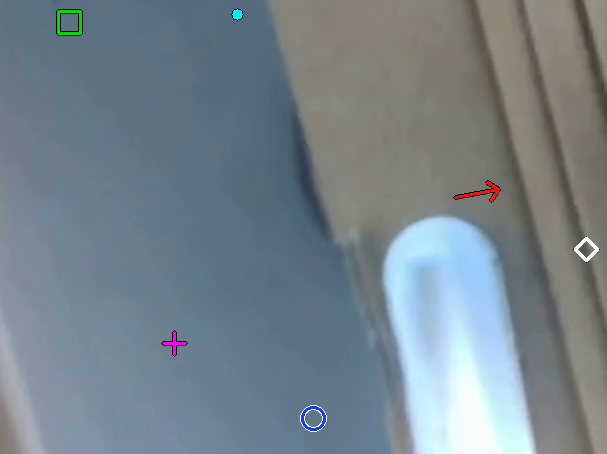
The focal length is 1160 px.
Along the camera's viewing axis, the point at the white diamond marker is 0.14 metres out.
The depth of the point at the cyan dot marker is 0.17 metres.
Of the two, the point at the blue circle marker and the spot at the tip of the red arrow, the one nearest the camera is the spot at the tip of the red arrow.
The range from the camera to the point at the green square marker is 0.18 metres.
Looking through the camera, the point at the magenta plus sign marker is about 0.18 metres away.
